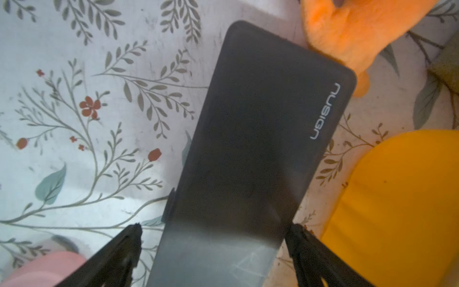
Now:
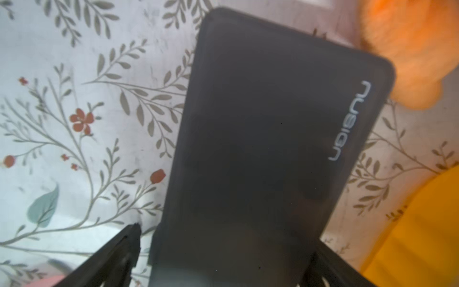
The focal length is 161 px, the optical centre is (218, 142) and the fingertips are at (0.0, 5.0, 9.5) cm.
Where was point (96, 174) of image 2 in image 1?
[101, 154]
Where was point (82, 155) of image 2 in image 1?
[89, 137]
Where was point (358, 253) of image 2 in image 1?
[322, 218]
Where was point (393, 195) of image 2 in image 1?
[345, 167]
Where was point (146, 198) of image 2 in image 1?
[144, 174]
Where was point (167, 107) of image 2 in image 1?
[163, 95]
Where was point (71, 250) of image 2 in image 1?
[75, 225]
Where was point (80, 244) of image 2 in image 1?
[83, 220]
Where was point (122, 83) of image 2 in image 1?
[126, 75]
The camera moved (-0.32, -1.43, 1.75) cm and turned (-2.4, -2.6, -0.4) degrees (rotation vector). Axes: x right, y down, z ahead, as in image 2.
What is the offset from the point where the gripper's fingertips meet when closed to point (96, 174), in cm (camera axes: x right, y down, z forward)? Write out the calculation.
Match in image 1: (101, 154)
Lens distortion: small
With the camera's turn undone = (101, 154) rotated by (2.4, 2.6, 0.4) degrees = (112, 146)
Shift in y = 146 - 174 = -28 px
Pixels from centre = 146 - 142 = 4 px
Depth = (focal length × move down - pixels from centre × move ahead) / shift = (161 × (-1.43) - 4 × 1.75) / (-28) = (-230.23 - 7) / (-28) = -237.23 / (-28) = 8.5 cm
Right of the camera = (x - centre x) × depth / focal length = (96 - 218) × 8.5 / 161 = -6.4 cm
Down from the camera = (y - centre y) × depth / focal length = (174 - 142) × 8.5 / 161 = 1.7 cm
From the fingertips = (right, down, depth) - fingertips = (-6.4, 1.7, 8.5) - (0.0, 5.0, 9.5) = (-6.4, -3.3, -1.0) cm
Between the fingers? no
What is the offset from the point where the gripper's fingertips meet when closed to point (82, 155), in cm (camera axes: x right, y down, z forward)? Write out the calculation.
Match in image 1: (89, 137)
Lens distortion: small
With the camera's turn undone = (89, 137) rotated by (2.4, 2.6, 0.4) degrees = (100, 130)
Shift in y = 130 - 155 = -25 px
Pixels from centre = 130 - 142 = -12 px
Depth = (focal length × move down - pixels from centre × move ahead) / shift = (161 × (-1.43) - (-12) × 1.75) / (-25) = (-230.23 - (-21)) / (-25) = -209.23 / (-25) = 8.4 cm
Right of the camera = (x - centre x) × depth / focal length = (82 - 218) × 8.4 / 161 = -7.1 cm
Down from the camera = (y - centre y) × depth / focal length = (155 - 142) × 8.4 / 161 = 0.7 cm
From the fingertips = (right, down, depth) - fingertips = (-7.1, 0.7, 8.4) - (0.0, 5.0, 9.5) = (-7.1, -4.3, -1.1) cm
Between the fingers? no
